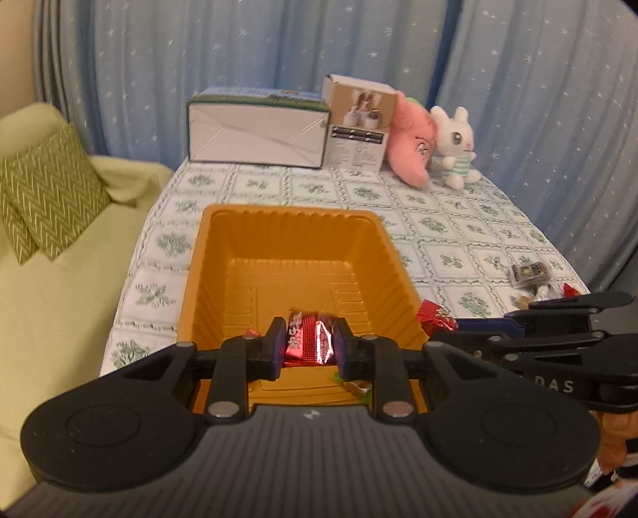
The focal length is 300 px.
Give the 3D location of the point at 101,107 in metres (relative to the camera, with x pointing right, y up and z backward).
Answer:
(-0.837, 0.576, -0.861)

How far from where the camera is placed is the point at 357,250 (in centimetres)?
38.0

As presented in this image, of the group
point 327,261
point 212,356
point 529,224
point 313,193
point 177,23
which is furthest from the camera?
point 177,23

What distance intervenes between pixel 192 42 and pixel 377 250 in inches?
34.91

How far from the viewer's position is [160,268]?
33.1 centimetres

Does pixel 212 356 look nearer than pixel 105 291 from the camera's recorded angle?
Yes

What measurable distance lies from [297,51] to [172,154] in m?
0.597

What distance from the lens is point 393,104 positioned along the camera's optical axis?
21.07 inches

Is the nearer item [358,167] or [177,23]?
[358,167]

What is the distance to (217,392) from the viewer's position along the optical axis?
0.217ft

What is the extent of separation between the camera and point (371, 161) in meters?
0.613

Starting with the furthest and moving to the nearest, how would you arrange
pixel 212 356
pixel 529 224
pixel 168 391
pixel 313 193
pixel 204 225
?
pixel 529 224 → pixel 313 193 → pixel 204 225 → pixel 212 356 → pixel 168 391

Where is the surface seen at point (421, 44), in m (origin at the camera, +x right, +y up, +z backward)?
(0.286, 0.542, -0.602)

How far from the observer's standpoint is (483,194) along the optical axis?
655 mm

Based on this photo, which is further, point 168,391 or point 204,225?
point 204,225

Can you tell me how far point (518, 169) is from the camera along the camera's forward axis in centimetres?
83.8

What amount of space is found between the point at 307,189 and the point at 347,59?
0.505 meters

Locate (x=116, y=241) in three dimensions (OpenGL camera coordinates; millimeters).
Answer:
(-633, 34, -816)

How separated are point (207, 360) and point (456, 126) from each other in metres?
0.672

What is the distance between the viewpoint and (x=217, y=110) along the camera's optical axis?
0.493 meters

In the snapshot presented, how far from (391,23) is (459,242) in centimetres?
63.3

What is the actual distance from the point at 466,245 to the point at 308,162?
1.113 feet

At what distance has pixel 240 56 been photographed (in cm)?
73.2
